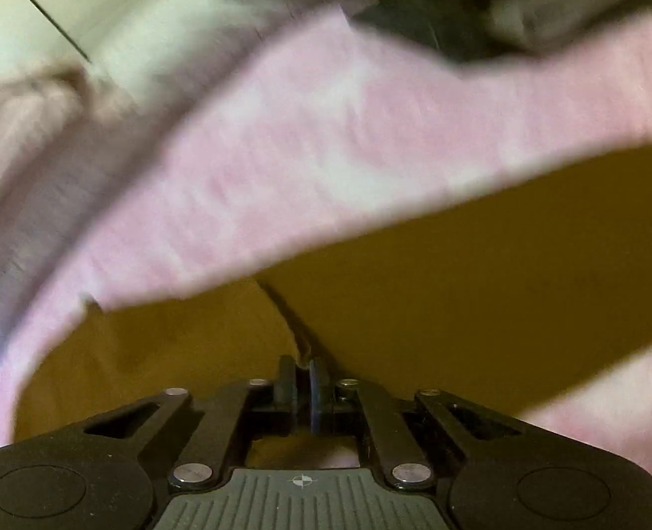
Camera distance of the spot at (x=391, y=89) in m?
Answer: 0.300 m
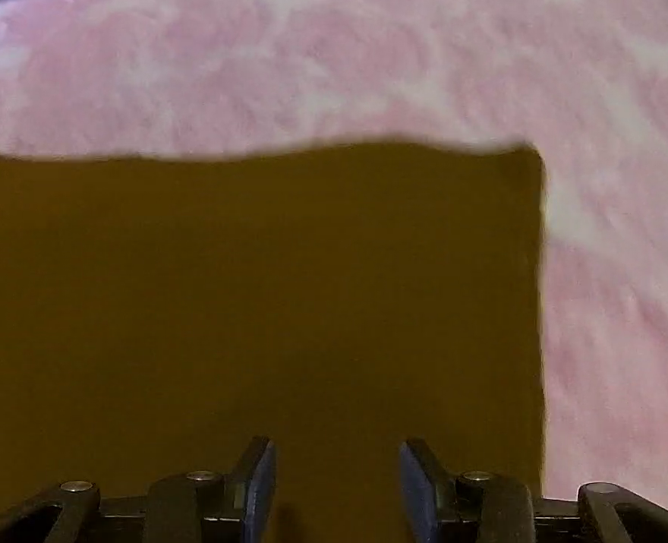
Camera distance of the spot at (x=0, y=386) in m?
Answer: 0.221 m
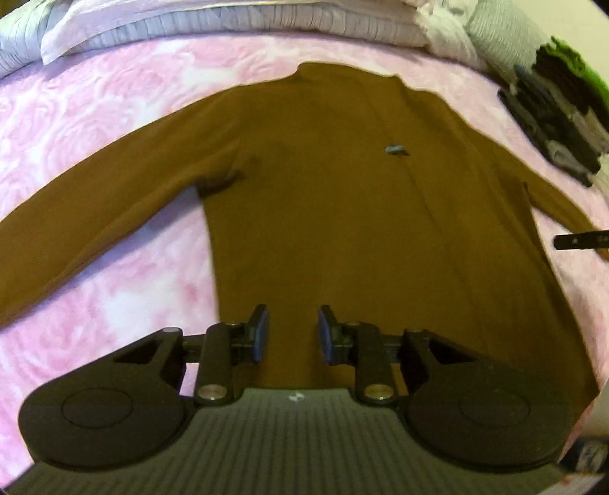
Camera distance of the spot at (x=110, y=271) in m?
Answer: 0.184 m
